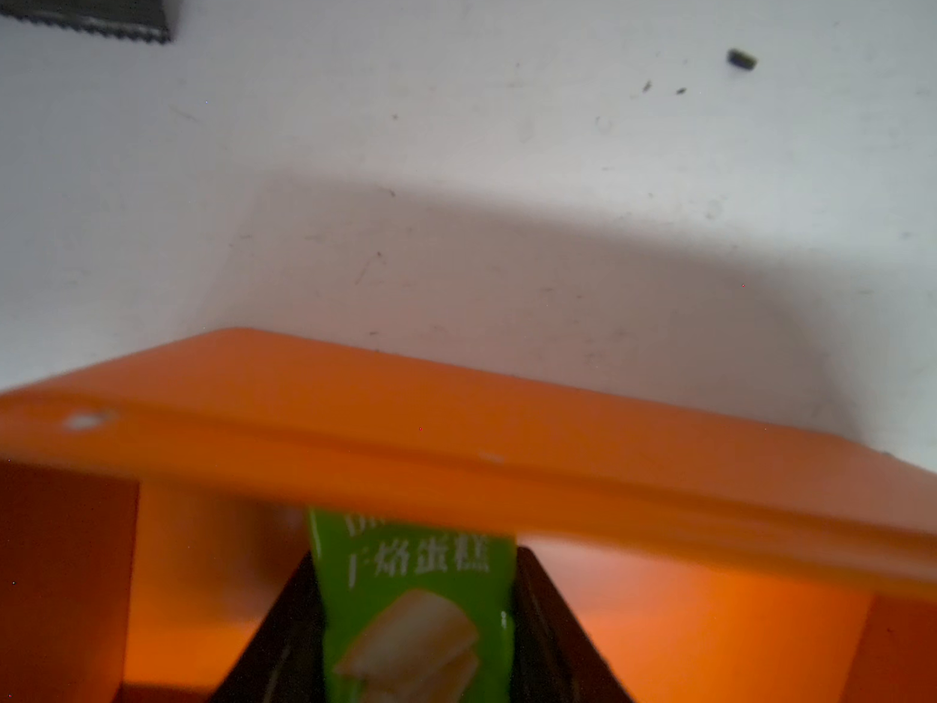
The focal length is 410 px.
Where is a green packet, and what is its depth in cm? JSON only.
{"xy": [413, 586], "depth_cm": 7.4}
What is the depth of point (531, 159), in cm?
9.0
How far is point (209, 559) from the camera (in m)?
0.100
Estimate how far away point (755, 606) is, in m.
0.103
